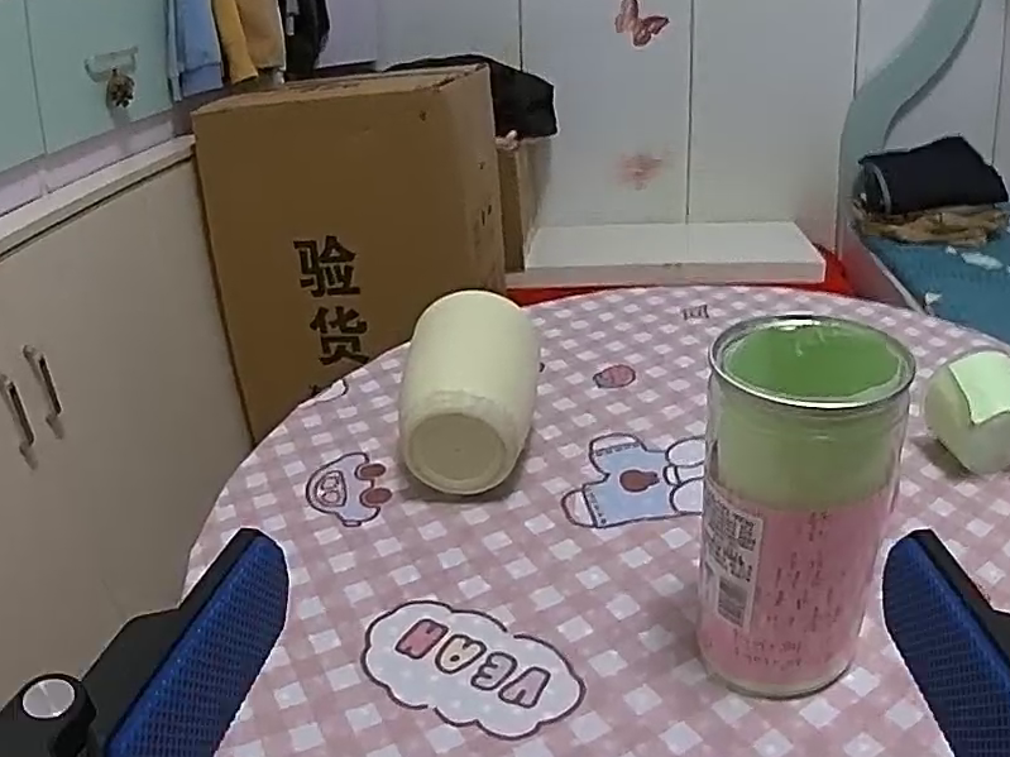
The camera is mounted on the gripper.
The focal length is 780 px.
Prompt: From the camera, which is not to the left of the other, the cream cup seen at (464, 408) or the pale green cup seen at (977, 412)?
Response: The pale green cup.

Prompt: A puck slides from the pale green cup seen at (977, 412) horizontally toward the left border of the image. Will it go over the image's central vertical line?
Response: Yes.

